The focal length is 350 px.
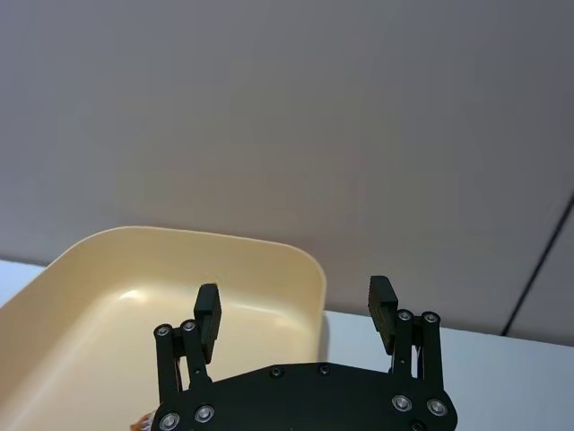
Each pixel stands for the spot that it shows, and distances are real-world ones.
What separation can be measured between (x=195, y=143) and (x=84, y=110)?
109 millimetres

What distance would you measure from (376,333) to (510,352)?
0.130 metres

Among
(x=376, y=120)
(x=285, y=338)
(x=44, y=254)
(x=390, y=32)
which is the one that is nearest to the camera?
(x=390, y=32)

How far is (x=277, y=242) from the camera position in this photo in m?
0.339

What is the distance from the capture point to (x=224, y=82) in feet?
0.923

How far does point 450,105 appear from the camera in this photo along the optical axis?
0.845 ft

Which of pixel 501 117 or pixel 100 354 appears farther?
pixel 100 354

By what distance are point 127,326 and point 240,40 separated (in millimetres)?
290

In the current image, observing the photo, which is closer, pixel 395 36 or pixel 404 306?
pixel 395 36

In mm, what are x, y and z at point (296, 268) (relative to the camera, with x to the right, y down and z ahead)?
(7, 51, 338)

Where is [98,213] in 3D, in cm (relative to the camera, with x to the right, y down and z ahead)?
(-21.2, -0.2, 38.9)

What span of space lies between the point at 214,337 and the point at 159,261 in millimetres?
243

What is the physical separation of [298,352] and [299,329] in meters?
0.024

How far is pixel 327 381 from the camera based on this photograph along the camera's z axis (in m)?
0.110

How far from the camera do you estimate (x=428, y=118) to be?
0.265 m

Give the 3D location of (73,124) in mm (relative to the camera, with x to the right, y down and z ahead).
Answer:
(-204, -87, 332)

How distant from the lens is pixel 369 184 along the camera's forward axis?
304 mm

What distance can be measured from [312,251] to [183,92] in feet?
0.622

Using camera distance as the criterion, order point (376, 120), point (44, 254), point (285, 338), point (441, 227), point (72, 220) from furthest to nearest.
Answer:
point (44, 254), point (72, 220), point (285, 338), point (441, 227), point (376, 120)

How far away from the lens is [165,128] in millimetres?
315

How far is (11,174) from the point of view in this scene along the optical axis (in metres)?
0.384

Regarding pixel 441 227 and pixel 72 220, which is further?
pixel 72 220

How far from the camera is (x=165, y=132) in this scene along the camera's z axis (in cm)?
31.7
